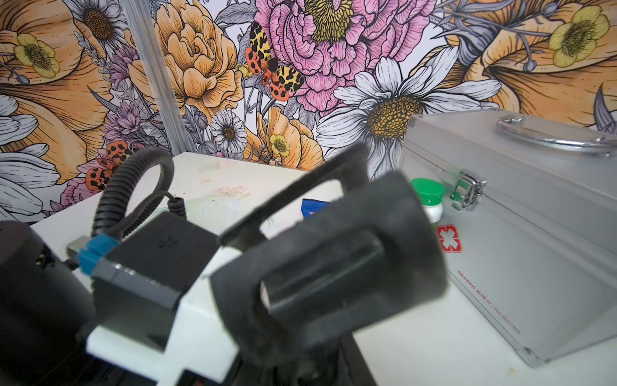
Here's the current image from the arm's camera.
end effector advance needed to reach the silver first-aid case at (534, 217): 10.0 centimeters
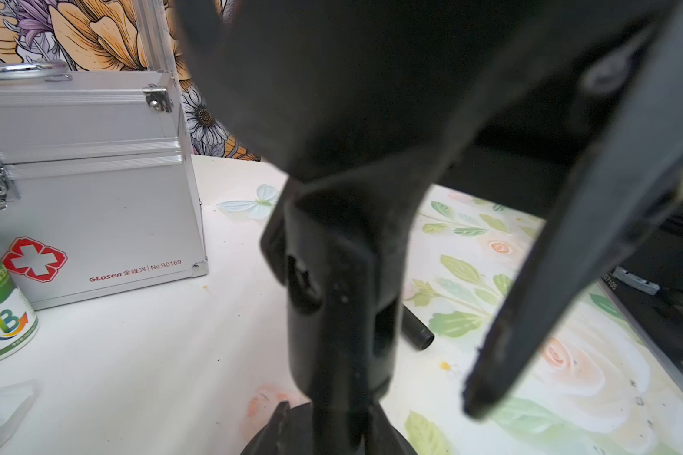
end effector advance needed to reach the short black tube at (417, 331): 12.5 centimeters
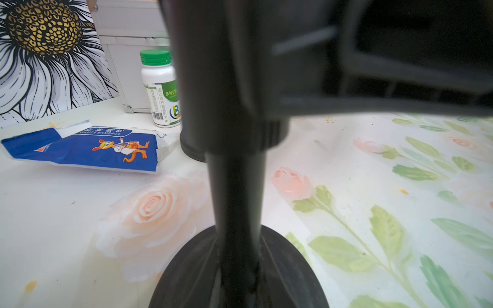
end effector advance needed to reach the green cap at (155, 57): 21.7 centimeters
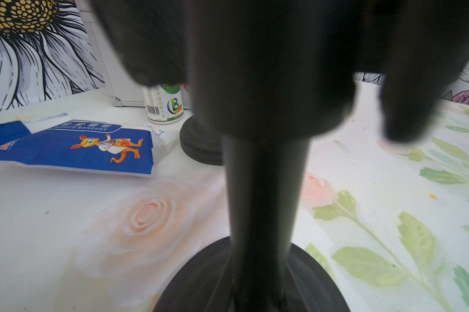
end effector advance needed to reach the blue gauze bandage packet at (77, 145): 10.1 centimeters
